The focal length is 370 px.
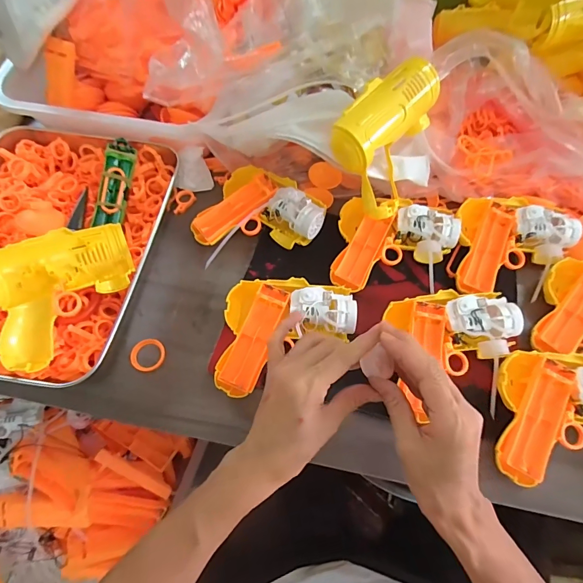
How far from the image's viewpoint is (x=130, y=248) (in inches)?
16.19

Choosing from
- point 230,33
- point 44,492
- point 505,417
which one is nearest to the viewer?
point 505,417

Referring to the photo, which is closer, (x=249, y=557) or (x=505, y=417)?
(x=505, y=417)

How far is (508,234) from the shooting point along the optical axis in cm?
42.5

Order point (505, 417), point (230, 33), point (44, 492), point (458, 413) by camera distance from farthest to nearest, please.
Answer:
point (230, 33), point (44, 492), point (505, 417), point (458, 413)

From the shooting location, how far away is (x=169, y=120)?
0.490 metres

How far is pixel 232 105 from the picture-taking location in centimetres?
44.0

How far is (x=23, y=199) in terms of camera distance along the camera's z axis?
1.360ft

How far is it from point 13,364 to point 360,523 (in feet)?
1.517

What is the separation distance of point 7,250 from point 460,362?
0.459 m

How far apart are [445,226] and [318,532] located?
1.291 feet

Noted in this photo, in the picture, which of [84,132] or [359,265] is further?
[84,132]

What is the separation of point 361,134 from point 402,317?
18.6 centimetres

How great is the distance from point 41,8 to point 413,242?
50.2 centimetres

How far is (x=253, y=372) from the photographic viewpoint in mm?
366

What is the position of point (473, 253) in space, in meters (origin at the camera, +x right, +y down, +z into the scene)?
(0.209, -0.044, 0.420)

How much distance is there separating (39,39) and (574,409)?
2.275 feet

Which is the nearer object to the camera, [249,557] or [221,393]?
[221,393]

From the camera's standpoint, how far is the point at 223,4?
0.472 meters

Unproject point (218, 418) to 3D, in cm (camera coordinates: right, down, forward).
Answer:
(-7.2, 12.5, 36.2)

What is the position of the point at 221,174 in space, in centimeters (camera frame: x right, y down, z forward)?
(-9.7, -16.3, 51.0)

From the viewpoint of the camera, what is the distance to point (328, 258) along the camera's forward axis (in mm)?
434

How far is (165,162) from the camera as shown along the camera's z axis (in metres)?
0.466
